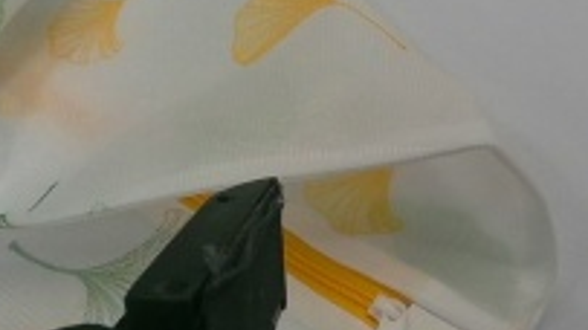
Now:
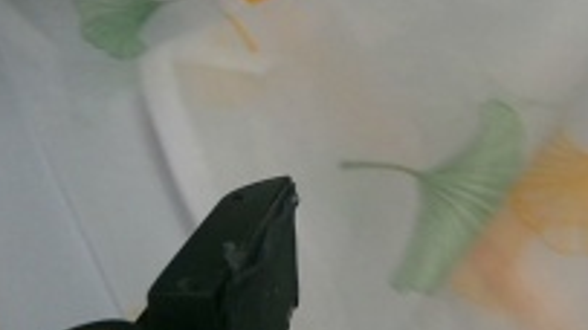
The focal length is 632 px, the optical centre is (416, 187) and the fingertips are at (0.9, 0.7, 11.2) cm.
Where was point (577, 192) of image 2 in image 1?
[100, 25]
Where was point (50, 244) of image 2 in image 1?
out of view
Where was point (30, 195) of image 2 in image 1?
out of view
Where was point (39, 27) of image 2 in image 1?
out of view
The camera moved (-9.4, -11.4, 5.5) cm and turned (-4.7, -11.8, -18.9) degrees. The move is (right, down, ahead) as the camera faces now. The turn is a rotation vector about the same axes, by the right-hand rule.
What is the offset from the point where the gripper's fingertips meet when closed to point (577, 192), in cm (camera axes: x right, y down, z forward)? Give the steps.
In image 1: (100, 25)
Lens distortion: small
Without the rotation = (100, 25) rotated by (4.7, 11.8, 18.9) degrees = (314, -88)
Disparity in y = -88 - 192 = -280 px
Pixels from centre = -88 - 187 = -275 px
Depth = (focal length * move down - pixels from centre * move ahead) / disparity = (632 * (-11.4) - (-275) * 5.5) / (-280) = (-7204.8 - (-1512.5)) / (-280) = -5692.3 / (-280) = 20.3 cm
Right of the camera = (x - centre x) * depth / focal length = (577 - 416) * 20.3 / 632 = 5.2 cm
Down from the camera = (y - centre y) * depth / focal length = (192 - 187) * 20.3 / 632 = 0.2 cm
Offset = (right, down, depth) - fingertips = (5.2, 0.2, 20.3) - (0.9, 0.7, 11.2) = (4.3, -0.5, 9.1) cm
Is that point where the fingertips would close? no
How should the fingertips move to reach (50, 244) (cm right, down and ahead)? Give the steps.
In image 1: out of view, so can't triangulate
Estimated depth ≈ 19.3 cm
Right of the camera = (x - centre x) * depth / focal length = (50 - 416) * 19.3 / 632 = -11.2 cm
Down from the camera = (y - centre y) * depth / focal length = (244 - 187) * 19.3 / 632 = 1.7 cm
Offset = (right, down, depth) - fingertips = (-11.2, 1.7, 19.3) - (0.9, 0.7, 11.2) = (-12.1, 1.0, 8.1) cm
Is that point where the fingertips would close? no
